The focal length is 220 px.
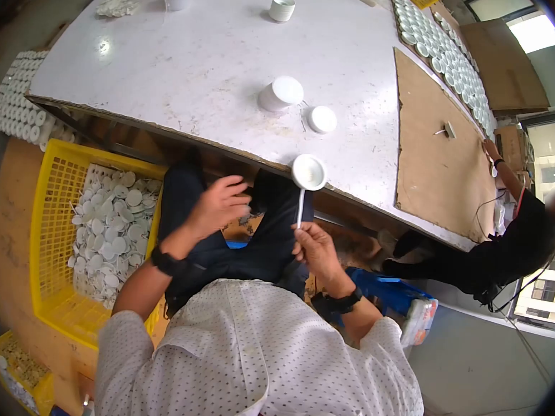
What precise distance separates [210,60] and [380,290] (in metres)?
1.264

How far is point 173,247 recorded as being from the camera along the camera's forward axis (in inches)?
12.87

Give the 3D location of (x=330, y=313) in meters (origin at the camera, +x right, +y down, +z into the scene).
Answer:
(0.116, 0.228, 0.426)

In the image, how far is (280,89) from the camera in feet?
1.178

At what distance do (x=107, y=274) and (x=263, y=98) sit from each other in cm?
88.2

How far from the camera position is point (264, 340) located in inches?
8.89

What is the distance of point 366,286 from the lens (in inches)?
43.43

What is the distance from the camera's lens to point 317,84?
452 mm

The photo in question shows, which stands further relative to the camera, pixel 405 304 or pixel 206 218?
pixel 405 304

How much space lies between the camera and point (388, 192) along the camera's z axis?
0.509 metres

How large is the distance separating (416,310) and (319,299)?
2.507 ft

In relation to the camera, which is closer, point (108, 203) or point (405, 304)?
point (108, 203)

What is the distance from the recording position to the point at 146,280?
0.294 meters

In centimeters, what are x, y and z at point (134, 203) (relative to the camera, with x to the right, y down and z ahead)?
(-59.1, -1.7, 77.1)

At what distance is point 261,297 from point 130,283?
223mm

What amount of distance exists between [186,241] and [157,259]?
5.9 centimetres

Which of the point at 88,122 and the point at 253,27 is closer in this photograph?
the point at 253,27

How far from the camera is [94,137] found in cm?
72.8

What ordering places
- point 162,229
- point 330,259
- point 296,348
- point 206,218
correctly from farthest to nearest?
point 162,229 > point 330,259 > point 206,218 > point 296,348

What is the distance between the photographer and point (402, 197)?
522 mm

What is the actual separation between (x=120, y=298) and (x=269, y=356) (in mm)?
264

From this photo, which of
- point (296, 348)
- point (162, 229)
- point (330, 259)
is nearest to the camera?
point (296, 348)

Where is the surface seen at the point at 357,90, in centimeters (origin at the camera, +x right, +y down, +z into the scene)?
(21.3, -30.7, 49.1)
